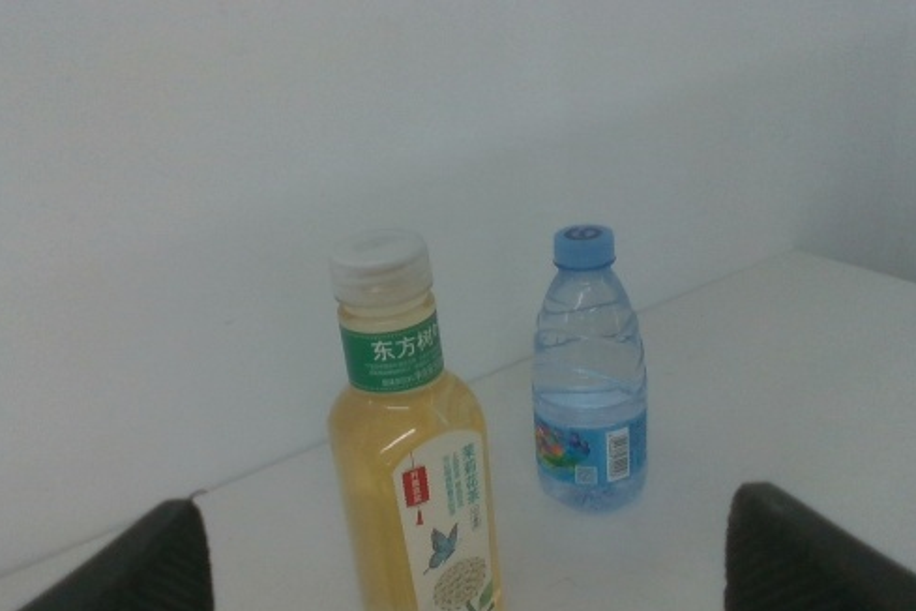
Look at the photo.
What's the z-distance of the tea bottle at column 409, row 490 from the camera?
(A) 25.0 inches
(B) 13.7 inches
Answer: B
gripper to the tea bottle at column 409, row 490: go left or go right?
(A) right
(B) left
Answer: B
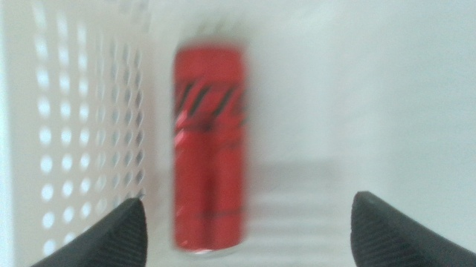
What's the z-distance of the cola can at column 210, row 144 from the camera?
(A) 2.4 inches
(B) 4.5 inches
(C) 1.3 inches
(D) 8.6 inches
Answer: D
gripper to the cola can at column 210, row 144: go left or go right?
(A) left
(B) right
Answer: A
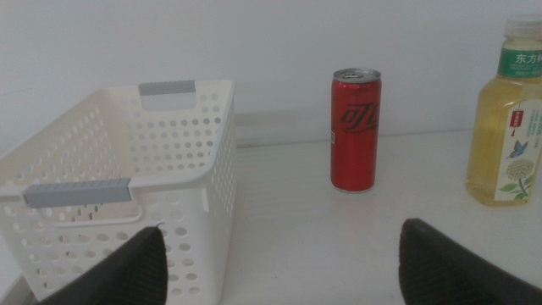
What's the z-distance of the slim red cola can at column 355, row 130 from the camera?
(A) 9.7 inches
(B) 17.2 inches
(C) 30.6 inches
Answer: B
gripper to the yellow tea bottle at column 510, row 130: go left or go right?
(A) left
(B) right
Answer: B
